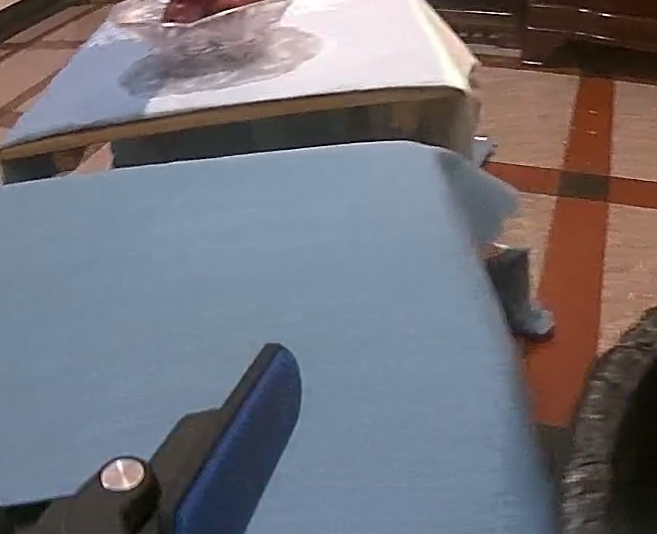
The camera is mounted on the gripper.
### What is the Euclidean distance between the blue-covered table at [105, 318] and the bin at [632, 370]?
around 323 millimeters

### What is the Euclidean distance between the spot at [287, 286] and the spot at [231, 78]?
around 378 millimeters

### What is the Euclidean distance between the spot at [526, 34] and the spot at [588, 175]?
around 732 millimeters

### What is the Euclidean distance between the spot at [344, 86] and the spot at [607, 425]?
around 480 millimeters

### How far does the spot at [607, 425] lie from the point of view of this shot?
around 243 millimeters

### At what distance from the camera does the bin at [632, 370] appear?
around 262 millimeters

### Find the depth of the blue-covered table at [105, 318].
around 396 millimeters

